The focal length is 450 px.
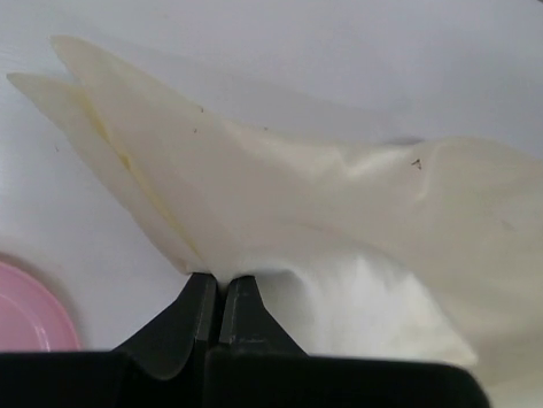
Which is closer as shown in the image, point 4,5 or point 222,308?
point 222,308

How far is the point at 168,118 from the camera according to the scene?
15.33 inches

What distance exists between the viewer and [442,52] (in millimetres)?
573

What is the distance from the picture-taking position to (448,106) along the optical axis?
1.922ft

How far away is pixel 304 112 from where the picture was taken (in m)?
0.474

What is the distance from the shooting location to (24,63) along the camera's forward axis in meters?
0.341

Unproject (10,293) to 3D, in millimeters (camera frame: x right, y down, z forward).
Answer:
(-211, 72, 346)

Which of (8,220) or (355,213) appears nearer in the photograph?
(8,220)

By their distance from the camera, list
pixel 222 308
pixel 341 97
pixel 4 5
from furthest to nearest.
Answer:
pixel 341 97, pixel 4 5, pixel 222 308

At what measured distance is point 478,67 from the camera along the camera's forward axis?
1.996 feet

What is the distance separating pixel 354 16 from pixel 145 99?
25.3 cm

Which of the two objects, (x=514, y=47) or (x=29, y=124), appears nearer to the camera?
(x=29, y=124)

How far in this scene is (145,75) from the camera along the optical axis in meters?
0.388

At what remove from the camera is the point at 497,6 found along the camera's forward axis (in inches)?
24.27

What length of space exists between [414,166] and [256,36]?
0.215 meters

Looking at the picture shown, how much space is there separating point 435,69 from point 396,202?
0.654 feet

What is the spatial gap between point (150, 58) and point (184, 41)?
0.035 meters

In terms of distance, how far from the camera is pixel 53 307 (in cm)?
36.0

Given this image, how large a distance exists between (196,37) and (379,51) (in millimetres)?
218

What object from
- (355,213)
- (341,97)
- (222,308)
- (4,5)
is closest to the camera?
(222,308)

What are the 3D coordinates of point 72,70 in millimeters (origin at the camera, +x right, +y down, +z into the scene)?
(-159, -106, 354)

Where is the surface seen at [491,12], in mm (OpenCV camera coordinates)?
(284, -247, 613)

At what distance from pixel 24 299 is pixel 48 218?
0.069m
